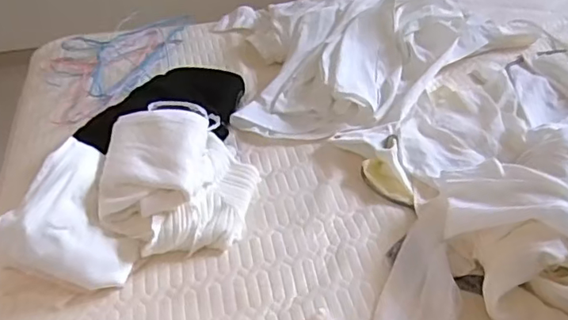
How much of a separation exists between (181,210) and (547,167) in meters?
0.532

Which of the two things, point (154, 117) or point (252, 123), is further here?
point (252, 123)

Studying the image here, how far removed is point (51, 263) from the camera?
0.707 meters

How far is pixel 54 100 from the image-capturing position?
1105mm

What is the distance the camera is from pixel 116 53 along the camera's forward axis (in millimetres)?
1232

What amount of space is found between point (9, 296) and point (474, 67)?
0.998 metres

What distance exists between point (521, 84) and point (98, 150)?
0.831 m

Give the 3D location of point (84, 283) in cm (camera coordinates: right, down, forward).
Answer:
(-26.7, 16.5, 71.8)

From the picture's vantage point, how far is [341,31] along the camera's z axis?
3.734ft

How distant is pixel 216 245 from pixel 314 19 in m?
0.618

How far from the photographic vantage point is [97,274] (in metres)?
0.718

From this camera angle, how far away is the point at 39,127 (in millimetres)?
1046

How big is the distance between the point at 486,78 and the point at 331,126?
39.2 centimetres

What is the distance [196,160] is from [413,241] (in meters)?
0.346

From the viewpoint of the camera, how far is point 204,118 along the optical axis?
2.902ft

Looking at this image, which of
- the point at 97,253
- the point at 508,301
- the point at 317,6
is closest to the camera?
the point at 508,301

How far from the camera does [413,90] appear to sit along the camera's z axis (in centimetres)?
102.4

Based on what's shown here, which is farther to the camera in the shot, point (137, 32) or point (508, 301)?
point (137, 32)

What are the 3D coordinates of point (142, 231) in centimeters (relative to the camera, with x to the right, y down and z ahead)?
(-20.6, 10.5, 78.2)

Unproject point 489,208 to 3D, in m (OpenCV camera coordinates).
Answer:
(0.281, 0.067, 0.708)

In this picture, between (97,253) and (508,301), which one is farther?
(97,253)

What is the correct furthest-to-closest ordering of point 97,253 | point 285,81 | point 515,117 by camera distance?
1. point 285,81
2. point 515,117
3. point 97,253

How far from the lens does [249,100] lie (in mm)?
1068
